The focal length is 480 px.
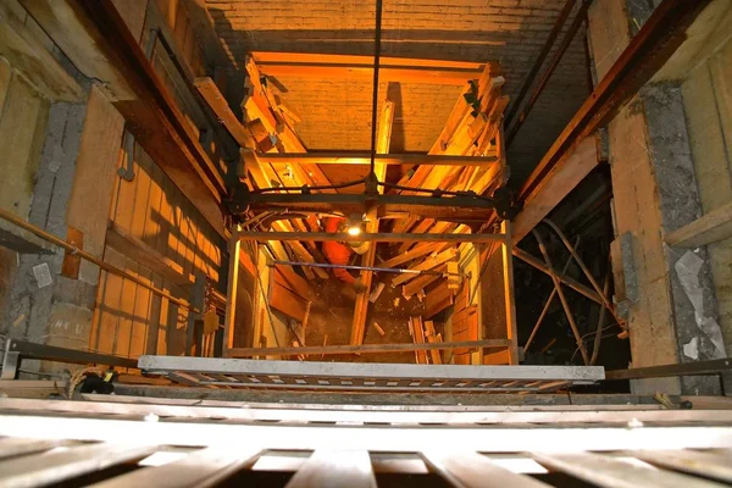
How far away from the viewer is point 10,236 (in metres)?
2.49

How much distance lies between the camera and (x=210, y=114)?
5.62 meters

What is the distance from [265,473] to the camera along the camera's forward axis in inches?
81.0

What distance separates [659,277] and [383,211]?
2.81 meters

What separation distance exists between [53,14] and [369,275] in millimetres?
5297

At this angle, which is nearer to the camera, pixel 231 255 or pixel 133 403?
pixel 133 403

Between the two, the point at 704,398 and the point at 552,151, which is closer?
the point at 704,398

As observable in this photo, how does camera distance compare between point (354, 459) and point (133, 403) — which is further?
point (133, 403)

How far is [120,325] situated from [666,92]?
14.5ft

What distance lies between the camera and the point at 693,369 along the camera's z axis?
7.39 feet

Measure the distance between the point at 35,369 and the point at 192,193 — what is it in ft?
8.24

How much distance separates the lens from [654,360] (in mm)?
3025

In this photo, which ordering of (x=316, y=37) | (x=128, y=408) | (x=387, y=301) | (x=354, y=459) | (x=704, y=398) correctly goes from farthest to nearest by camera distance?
1. (x=387, y=301)
2. (x=316, y=37)
3. (x=704, y=398)
4. (x=128, y=408)
5. (x=354, y=459)

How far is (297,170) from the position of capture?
634 centimetres

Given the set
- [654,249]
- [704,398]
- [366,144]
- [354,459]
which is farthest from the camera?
[366,144]

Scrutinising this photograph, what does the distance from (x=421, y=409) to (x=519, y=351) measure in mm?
2835

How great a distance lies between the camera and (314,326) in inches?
340

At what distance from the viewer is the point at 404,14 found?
196 inches

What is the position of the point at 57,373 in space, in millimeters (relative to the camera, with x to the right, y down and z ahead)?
(-1726, 728, 2684)

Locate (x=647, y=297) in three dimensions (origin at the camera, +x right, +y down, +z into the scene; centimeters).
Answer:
(186, 35, 316)

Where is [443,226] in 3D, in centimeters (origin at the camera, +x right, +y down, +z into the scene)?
(112, -25, 690)

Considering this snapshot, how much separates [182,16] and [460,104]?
331 centimetres

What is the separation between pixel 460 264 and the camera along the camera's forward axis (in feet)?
24.0
